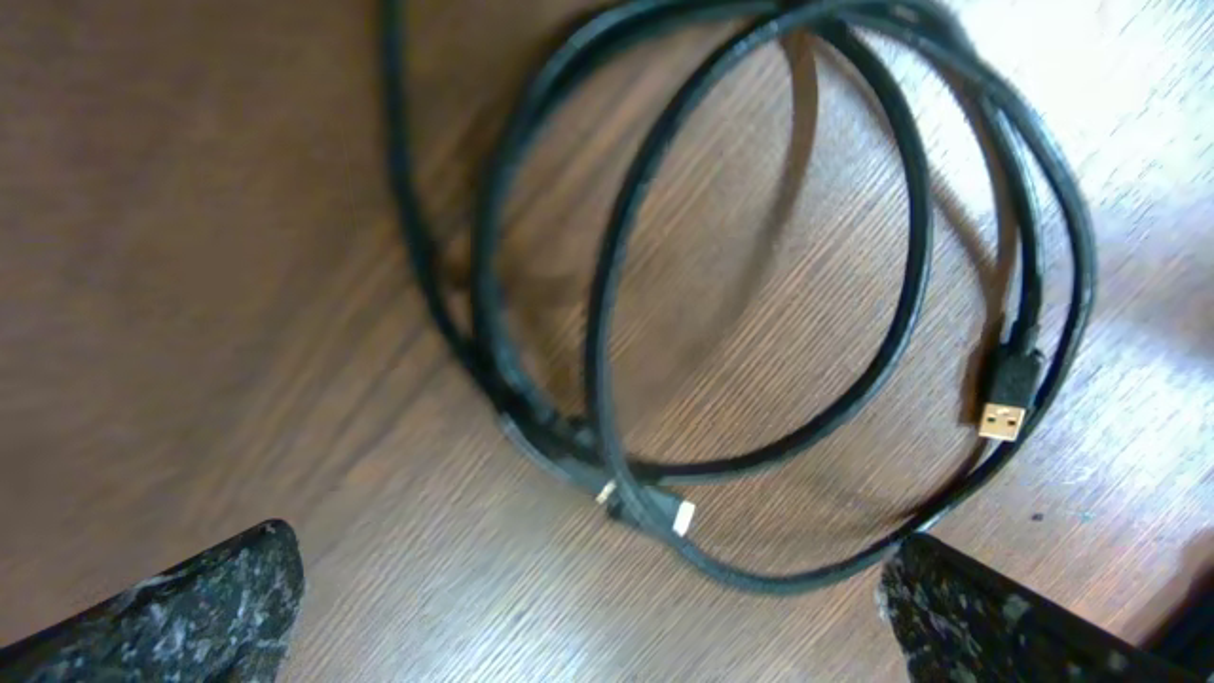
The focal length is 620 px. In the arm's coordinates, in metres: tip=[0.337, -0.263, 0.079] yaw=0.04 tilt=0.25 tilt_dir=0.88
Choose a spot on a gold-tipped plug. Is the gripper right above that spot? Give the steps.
Gold-tipped plug: pixel (1006, 412)
Going straight down, the gripper lands at: (553, 378)
Offset right in the picture ≈ 0.152 m
Offset up in the picture ≈ -0.018 m
Picture right, in the arm's axes = (cos(yaw), sin(yaw)) = (cos(0.04), sin(0.04)) = (0.999, 0.040)
Picture up, in the arm's axes = (-sin(yaw), cos(yaw)) = (-0.040, 0.999)
Move = offset right × picture right + offset up × picture up = 0.152 × (0.999, 0.040) + (-0.018) × (-0.040, 0.999) = (0.153, -0.012) m
Goal = tip + move = (0.337, -0.263) + (0.153, -0.012) = (0.490, -0.275) m
Distance to move = √(0.153² + (-0.012)²) = 0.153 m
Lined up (within 0.02 m)? 0.153 ≥ 0.02, so no
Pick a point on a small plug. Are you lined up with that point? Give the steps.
Small plug: pixel (657, 509)
Going straight down, the gripper lands at: (553, 378)
Offset right in the picture ≈ 0.031 m
Offset up in the picture ≈ -0.043 m
Picture right, in the arm's axes = (cos(yaw), sin(yaw)) = (cos(0.04), sin(0.04)) = (0.999, 0.040)
Picture up, in the arm's axes = (-sin(yaw), cos(yaw)) = (-0.040, 0.999)
Move = offset right × picture right + offset up × picture up = 0.031 × (0.999, 0.040) + (-0.043) × (-0.040, 0.999) = (0.033, -0.042) m
Goal = tip + move = (0.337, -0.263) + (0.033, -0.042) = (0.370, -0.305) m
Distance to move = √(0.033² + (-0.042)²) = 0.053 m
Lined up (within 0.02 m)? 0.053 ≥ 0.02, so no
